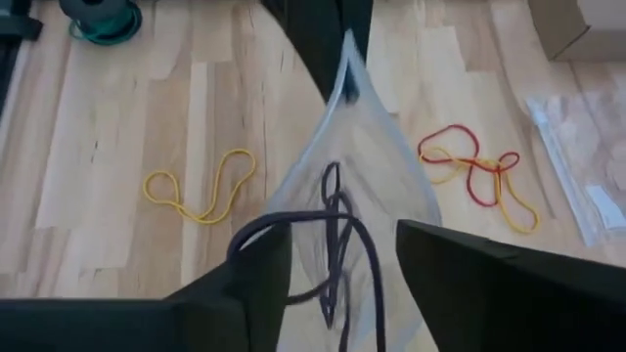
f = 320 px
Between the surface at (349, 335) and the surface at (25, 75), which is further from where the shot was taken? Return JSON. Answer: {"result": "surface at (25, 75)"}
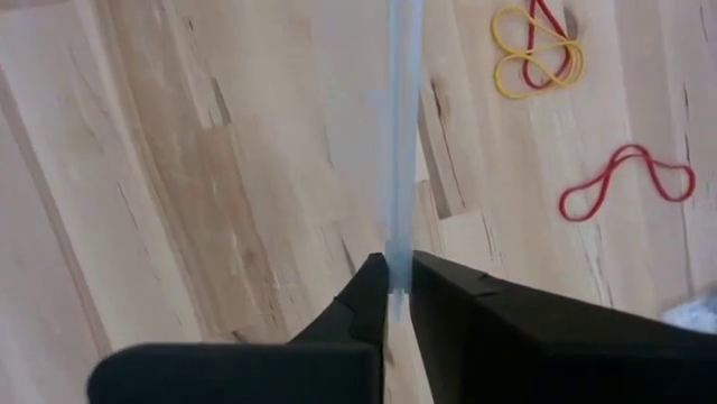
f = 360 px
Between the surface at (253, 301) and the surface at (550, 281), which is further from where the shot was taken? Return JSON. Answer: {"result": "surface at (550, 281)"}
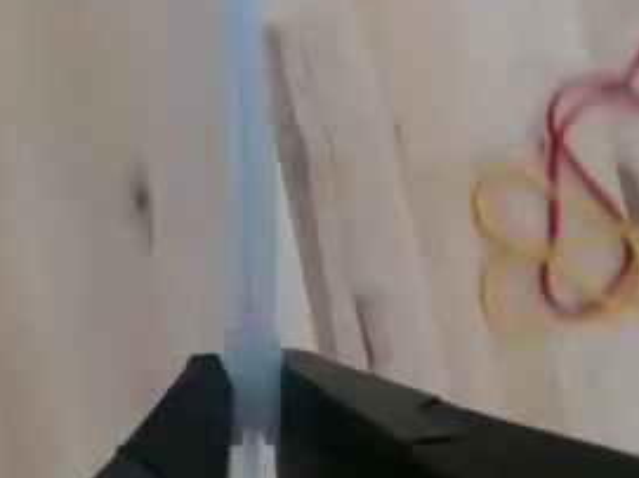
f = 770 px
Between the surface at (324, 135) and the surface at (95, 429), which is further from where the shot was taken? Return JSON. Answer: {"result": "surface at (324, 135)"}
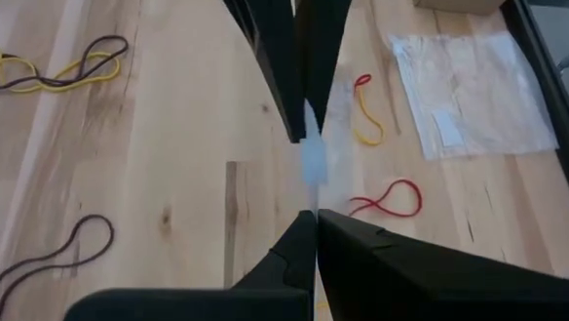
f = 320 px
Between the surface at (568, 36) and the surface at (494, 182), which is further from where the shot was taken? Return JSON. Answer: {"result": "surface at (568, 36)"}
